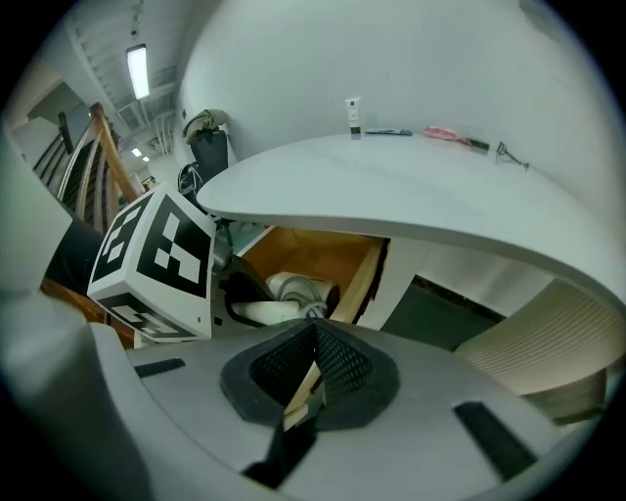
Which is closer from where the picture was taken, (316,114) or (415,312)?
(316,114)

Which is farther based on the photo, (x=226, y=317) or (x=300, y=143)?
(x=300, y=143)

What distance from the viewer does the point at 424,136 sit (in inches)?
12.21

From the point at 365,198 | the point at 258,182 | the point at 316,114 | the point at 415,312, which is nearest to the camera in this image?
the point at 365,198

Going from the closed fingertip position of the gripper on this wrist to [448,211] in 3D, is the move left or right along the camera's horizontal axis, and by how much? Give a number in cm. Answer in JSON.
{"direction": "right", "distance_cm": 6.9}

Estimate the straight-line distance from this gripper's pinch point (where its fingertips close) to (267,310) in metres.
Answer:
0.087

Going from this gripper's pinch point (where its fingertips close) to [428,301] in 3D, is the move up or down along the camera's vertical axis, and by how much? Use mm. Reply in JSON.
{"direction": "down", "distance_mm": 260}

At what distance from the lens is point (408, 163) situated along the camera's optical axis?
0.116m

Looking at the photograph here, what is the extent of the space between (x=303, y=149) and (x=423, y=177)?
0.248 metres

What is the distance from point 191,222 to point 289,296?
14.1 cm

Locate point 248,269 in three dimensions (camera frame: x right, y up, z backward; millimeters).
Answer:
(-83, -29, -175)

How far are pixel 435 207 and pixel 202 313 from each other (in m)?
0.142

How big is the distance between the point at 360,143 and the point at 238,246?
143.5cm

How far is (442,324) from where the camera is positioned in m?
0.581

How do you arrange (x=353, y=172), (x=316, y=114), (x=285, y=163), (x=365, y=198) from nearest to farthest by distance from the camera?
(x=365, y=198), (x=353, y=172), (x=285, y=163), (x=316, y=114)

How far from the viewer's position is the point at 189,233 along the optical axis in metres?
0.083

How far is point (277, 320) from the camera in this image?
0.166m

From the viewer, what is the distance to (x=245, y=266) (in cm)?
17.1

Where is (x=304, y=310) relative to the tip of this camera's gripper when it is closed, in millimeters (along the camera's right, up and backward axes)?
(-5, -23, -59)

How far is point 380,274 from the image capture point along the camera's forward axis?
0.257 meters

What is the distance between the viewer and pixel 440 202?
0.061 meters

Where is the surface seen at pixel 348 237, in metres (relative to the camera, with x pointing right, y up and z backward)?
(0.059, 0.015, -0.258)

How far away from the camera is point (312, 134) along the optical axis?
2.072 ft

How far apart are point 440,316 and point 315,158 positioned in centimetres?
93.8

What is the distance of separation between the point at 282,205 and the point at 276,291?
0.153 meters

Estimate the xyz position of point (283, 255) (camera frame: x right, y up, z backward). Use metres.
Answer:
(-0.076, -0.024, -0.346)
